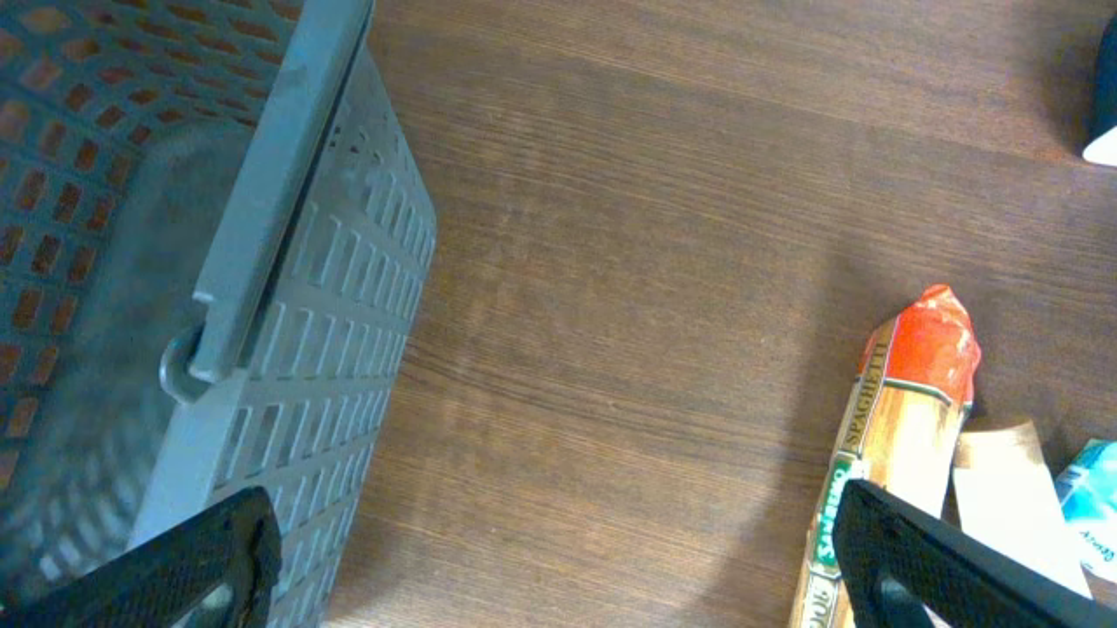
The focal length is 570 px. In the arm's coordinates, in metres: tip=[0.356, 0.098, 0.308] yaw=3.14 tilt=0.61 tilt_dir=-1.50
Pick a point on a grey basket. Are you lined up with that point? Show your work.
Grey basket: pixel (145, 250)
Going straight down, the gripper lands at: (583, 430)
Offset right in the picture ≈ -0.321 m
Offset up in the picture ≈ 0.127 m
Picture right, in the arm's axes = (cos(yaw), sin(yaw)) = (cos(3.14), sin(3.14)) = (-1.000, 0.002)
Picture up, in the arm's axes = (-sin(yaw), cos(yaw)) = (-0.002, -1.000)
Move = offset right * picture right + offset up * picture up = -0.321 * (-1.000, 0.002) + 0.127 * (-0.002, -1.000) = (0.321, -0.128) m
New position = tip + move = (0.356, 0.098) + (0.321, -0.128) = (0.677, -0.030) m
Distance to move = sqrt(0.321^2 + (-0.128)^2) = 0.346 m
Lined up (within 0.02 m)? 0.346 >= 0.02, so no
